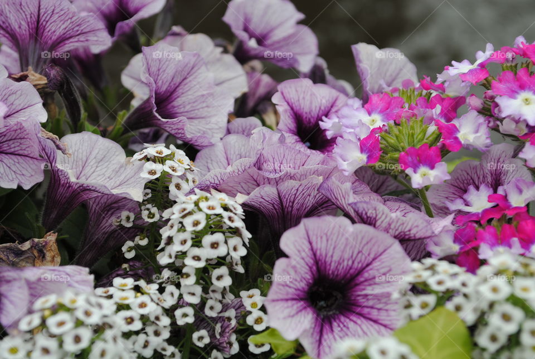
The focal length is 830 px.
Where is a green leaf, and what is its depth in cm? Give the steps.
Position in the image: (275, 341)
Endpoints: (251, 336), (295, 348)
Apparent size = sqrt((295 - 251)^2 + (348 - 336)^2) = 46 px
Physical size: about 1.6 cm
Distance from the camera = focal length * physical size / apparent size = 830 * 1.6 / 46 = 28.9 cm
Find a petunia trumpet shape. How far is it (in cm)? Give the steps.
Position in the image: (180, 97)
Endpoints: (142, 59), (220, 138)
Apparent size = sqrt((220 - 142)^2 + (138 - 59)^2) = 111 px
Physical size: about 5.1 cm
Distance from the camera = focal length * physical size / apparent size = 830 * 5.1 / 111 = 38.1 cm
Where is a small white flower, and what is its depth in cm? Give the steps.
Position in the image: (506, 317)
Endpoints: (490, 314), (523, 320)
Apparent size = sqrt((523 - 490)^2 + (320 - 314)^2) = 34 px
Physical size: about 1.1 cm
Distance from the camera = focal length * physical size / apparent size = 830 * 1.1 / 34 = 26.9 cm
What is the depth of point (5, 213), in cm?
37.8
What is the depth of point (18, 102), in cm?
33.7
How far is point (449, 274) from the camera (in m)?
0.28
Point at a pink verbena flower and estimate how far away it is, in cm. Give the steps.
Position in the image: (423, 165)
Endpoints: (400, 153), (448, 178)
Apparent size = sqrt((448 - 400)^2 + (178 - 153)^2) = 54 px
Physical size: about 2.1 cm
Distance from the camera = focal length * physical size / apparent size = 830 * 2.1 / 54 = 32.3 cm
